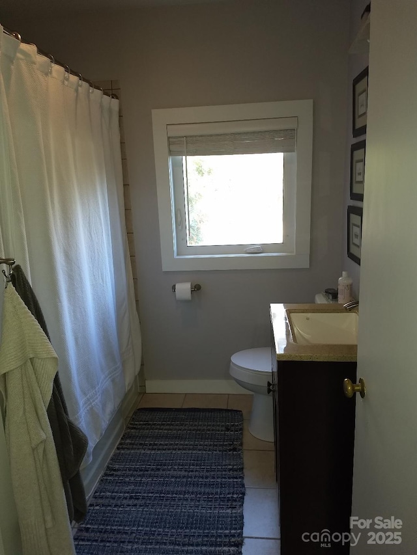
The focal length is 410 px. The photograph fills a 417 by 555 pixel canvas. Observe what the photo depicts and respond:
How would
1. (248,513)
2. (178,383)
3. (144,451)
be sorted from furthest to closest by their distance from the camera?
(178,383), (144,451), (248,513)

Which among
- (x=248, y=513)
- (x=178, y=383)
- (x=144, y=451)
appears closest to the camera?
(x=248, y=513)

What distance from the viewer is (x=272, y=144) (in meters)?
2.53

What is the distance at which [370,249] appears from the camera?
1073 millimetres

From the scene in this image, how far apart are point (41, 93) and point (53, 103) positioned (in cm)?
12

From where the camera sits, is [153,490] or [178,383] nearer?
[153,490]

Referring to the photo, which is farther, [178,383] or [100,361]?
[178,383]

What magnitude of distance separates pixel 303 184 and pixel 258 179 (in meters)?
0.30

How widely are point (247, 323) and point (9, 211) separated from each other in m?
1.81

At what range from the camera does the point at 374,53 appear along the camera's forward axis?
3.34 ft

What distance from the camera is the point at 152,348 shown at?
2.93m

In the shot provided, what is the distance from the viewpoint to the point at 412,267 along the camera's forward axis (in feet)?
2.63

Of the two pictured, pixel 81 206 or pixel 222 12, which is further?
pixel 222 12

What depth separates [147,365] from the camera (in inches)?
117

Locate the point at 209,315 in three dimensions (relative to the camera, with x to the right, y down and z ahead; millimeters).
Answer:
(7, 260, 2828)

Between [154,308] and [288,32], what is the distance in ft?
6.25

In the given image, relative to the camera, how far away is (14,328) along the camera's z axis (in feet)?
4.22

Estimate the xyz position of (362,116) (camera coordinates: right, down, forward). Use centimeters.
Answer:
(77, -80, 204)

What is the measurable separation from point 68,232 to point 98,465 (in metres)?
1.25

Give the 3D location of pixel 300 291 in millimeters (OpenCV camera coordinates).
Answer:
(609, 90, 2711)

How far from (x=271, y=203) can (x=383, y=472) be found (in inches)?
76.6

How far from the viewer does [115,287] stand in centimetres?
246

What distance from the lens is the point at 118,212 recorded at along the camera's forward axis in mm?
2553
